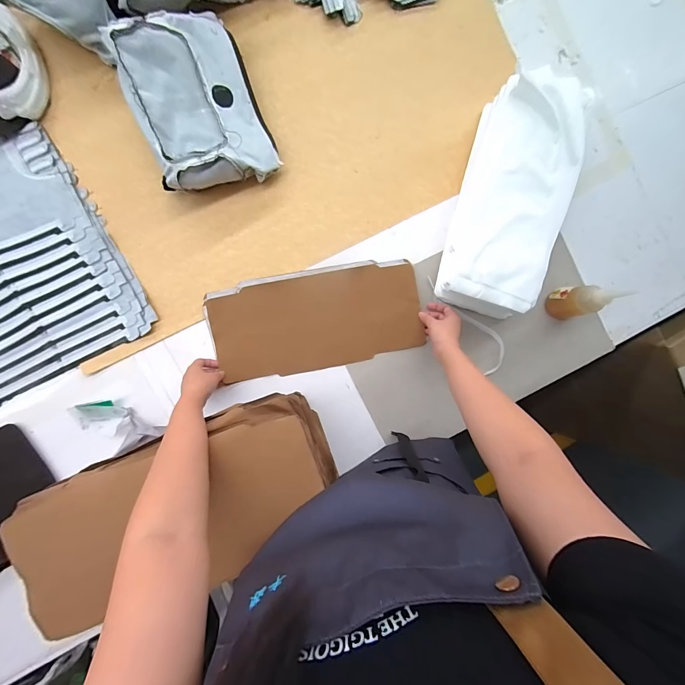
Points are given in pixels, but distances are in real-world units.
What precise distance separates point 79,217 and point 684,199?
4.195 feet

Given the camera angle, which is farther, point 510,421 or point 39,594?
point 39,594

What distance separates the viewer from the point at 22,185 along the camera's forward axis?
0.587m

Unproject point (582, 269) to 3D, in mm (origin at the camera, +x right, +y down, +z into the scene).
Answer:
(544, -165, 725)

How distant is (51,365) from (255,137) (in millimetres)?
582

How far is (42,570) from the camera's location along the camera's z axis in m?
0.451

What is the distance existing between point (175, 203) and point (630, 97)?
102.5 centimetres

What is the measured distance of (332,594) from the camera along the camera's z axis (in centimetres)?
23.3

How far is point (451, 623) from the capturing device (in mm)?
203

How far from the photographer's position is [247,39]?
62.7 cm

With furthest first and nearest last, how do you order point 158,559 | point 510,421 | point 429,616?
1. point 510,421
2. point 158,559
3. point 429,616

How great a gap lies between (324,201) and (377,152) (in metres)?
0.147

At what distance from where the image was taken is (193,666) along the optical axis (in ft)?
0.794

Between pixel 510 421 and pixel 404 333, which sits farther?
pixel 404 333

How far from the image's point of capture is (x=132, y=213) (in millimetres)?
628

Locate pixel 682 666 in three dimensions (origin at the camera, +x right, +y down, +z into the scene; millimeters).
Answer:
(157, 150, 148)

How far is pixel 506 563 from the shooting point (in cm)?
22.0

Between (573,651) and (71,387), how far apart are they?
79.6 cm

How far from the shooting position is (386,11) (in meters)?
0.647

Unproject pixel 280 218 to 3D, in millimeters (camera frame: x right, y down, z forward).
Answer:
(-125, -250, 648)

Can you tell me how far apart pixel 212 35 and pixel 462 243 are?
1.900 feet

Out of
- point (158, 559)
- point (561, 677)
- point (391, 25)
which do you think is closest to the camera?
point (561, 677)

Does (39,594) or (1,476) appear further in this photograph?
(1,476)
